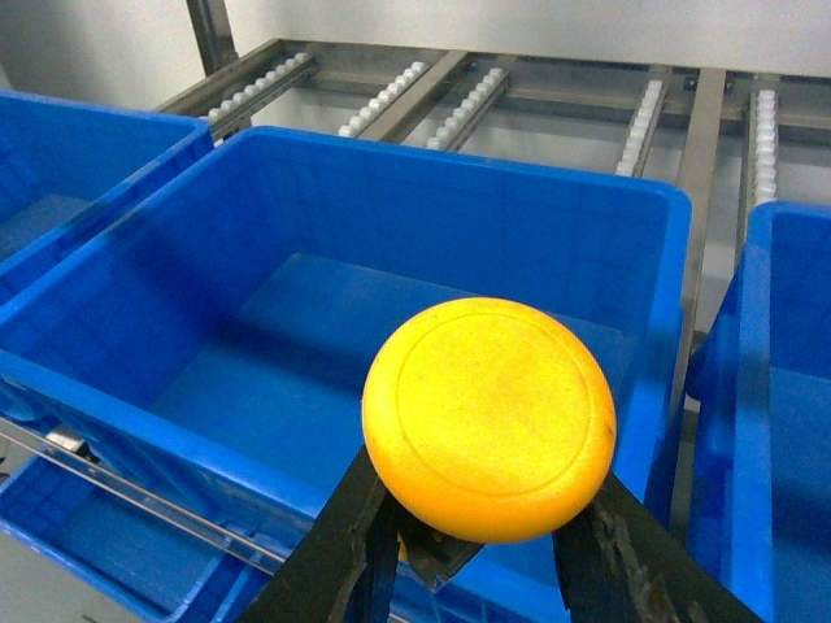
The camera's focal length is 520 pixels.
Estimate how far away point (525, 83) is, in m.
1.001
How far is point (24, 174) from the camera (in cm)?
75.9
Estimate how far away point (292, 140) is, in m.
0.510
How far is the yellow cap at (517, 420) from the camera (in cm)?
7.4
